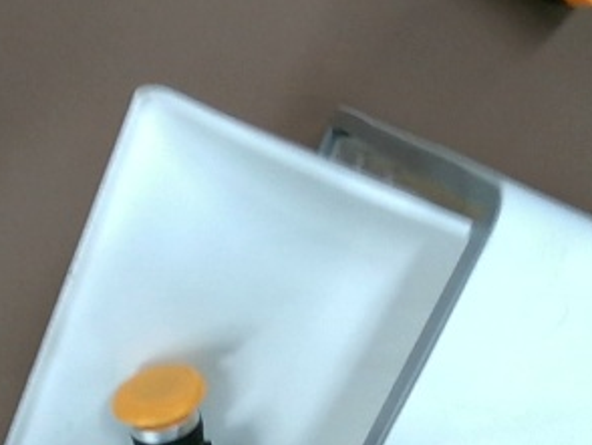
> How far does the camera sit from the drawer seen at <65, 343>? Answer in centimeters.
32.5 centimeters from the camera.
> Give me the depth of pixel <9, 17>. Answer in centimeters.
48.6 centimeters or so.
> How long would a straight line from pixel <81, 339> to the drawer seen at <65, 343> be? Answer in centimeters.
Looks like 0.7 centimeters.
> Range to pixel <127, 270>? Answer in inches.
I'd estimate 12.6 inches.
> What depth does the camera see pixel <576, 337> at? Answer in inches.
Its depth is about 10.3 inches.
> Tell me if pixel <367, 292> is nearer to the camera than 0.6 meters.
Yes
